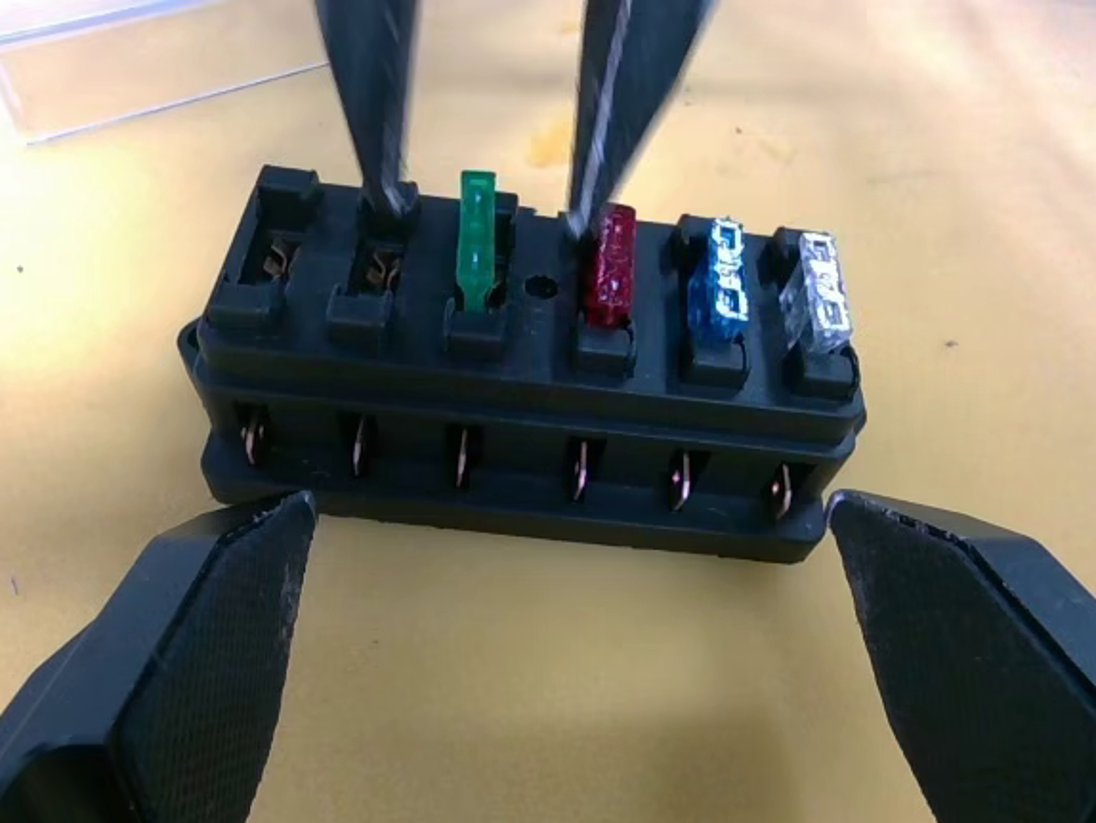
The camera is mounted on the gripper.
Query: The blue fuse @ (718, 314) stays where it is. Does the green fuse @ (476, 224) need to be moved left or right to reach it?
Result: right
Query: The green fuse @ (476, 224) doesn't move. Which direction in the frame, up or down, does the fuse box @ (451, 363) have to travel to reach it?
Result: up
Query: Does the fuse box @ (451, 363) measure narrower than 8cm?
Result: yep
Query: What horizontal direction, left or right, takes the blue fuse @ (718, 314) to the fuse box @ (451, 363) in this picture?
Result: left
